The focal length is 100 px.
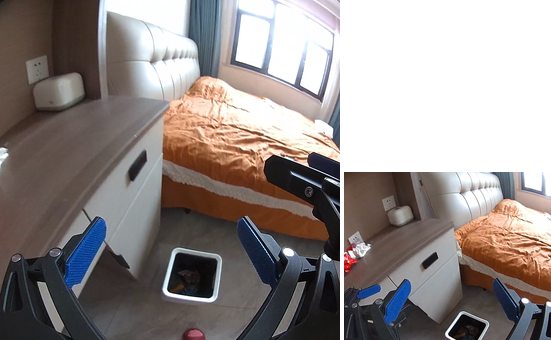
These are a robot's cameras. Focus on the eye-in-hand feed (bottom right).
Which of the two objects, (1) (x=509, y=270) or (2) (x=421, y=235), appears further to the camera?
(1) (x=509, y=270)

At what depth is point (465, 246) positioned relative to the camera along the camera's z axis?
28.87 inches

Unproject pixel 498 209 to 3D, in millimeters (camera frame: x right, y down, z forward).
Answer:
(720, -664, 1195)

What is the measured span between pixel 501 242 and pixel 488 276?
0.914 ft

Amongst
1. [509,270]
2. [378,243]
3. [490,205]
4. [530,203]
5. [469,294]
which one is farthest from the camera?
[530,203]

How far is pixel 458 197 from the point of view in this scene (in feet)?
2.327

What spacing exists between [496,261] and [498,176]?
6.375 ft

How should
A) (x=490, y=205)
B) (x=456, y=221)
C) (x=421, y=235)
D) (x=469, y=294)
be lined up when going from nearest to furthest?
1. (x=421, y=235)
2. (x=456, y=221)
3. (x=469, y=294)
4. (x=490, y=205)

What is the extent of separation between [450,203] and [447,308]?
0.773 m

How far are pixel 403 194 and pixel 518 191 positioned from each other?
85.98 inches

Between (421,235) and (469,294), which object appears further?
(469,294)

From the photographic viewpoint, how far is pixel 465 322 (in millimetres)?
700

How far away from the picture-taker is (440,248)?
41.7cm

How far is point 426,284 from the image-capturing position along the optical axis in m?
0.427

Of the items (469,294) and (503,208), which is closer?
(469,294)

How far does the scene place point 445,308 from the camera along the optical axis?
66.9 centimetres

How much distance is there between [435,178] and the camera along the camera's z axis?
1.804 feet

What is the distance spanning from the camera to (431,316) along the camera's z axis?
21.79 inches

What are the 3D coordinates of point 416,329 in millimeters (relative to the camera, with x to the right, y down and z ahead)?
(-297, 706, 747)

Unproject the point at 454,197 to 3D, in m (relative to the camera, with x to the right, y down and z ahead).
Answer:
(0.050, -0.447, 0.678)

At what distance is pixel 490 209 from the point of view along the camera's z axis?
1125mm

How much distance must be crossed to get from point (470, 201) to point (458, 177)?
0.255m

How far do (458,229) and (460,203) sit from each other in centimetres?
22.0
